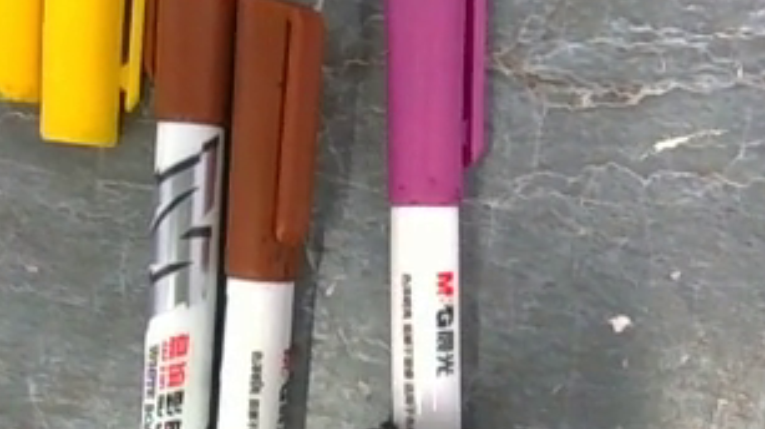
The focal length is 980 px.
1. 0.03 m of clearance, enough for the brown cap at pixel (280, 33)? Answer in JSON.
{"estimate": true}
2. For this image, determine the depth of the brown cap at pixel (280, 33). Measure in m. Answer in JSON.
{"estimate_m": 0.135}
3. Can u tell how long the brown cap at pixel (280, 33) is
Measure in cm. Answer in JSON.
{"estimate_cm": 3.9}
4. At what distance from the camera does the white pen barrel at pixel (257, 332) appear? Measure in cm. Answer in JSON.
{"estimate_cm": 14.3}
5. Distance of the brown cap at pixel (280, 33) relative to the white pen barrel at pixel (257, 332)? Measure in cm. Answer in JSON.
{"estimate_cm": 4.2}
